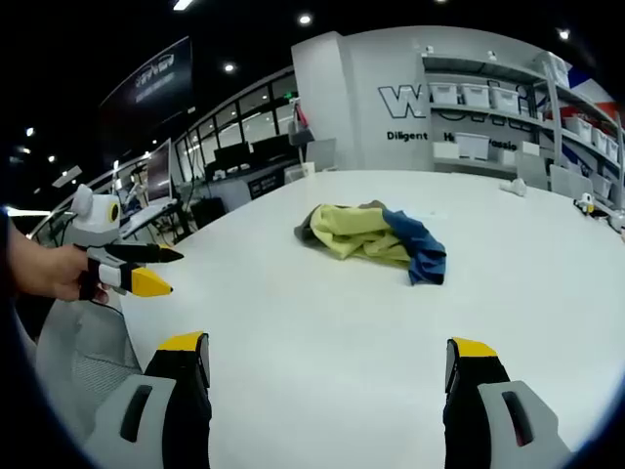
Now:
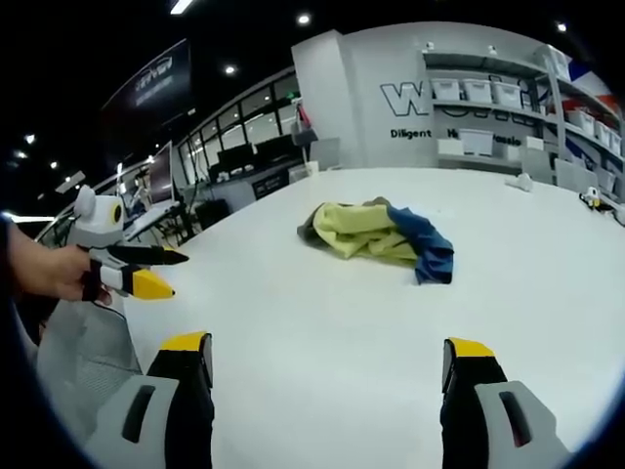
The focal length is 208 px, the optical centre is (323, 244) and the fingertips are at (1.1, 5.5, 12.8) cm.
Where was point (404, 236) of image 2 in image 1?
[398, 239]
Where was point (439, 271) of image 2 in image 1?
[432, 272]
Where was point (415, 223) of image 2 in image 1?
[409, 226]
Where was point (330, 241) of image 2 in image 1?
[327, 242]
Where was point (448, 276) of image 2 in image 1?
[440, 277]
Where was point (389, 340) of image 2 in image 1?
[384, 338]
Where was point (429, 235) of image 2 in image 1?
[422, 238]
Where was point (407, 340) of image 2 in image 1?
[402, 338]
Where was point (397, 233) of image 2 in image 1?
[392, 235]
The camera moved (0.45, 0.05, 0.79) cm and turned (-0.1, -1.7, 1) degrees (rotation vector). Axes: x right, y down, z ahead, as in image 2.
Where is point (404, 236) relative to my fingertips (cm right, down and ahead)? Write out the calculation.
Same point in image 1: (398, 239)
Lens distortion: small
Corrected for the turn = (398, 239) rotated by (0.1, 1.7, -1) degrees = (405, 237)
Disparity in x = 405 - 404 = 1 px, too small to triangulate
Depth by eye: about 30.5 cm
Right of the camera: about 12.6 cm
Down from the camera: about -1.2 cm
From the fingertips = (right, down, depth) - fingertips = (12.6, -1.2, 30.5) - (1.1, 5.5, 12.8) = (11.5, -6.7, 17.7) cm
If I closed now, would that point be between the fingertips? no
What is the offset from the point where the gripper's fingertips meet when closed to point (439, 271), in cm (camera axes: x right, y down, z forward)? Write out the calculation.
Same point in image 1: (432, 272)
Lens distortion: too large to triangulate
Depth by eye: about 24.5 cm
Right of the camera: about 15.5 cm
Down from the camera: about 3.5 cm
From the fingertips = (right, down, depth) - fingertips = (15.5, 3.5, 24.5) - (1.1, 5.5, 12.8) = (14.4, -2.0, 11.7) cm
If I closed now, would that point be between the fingertips? no
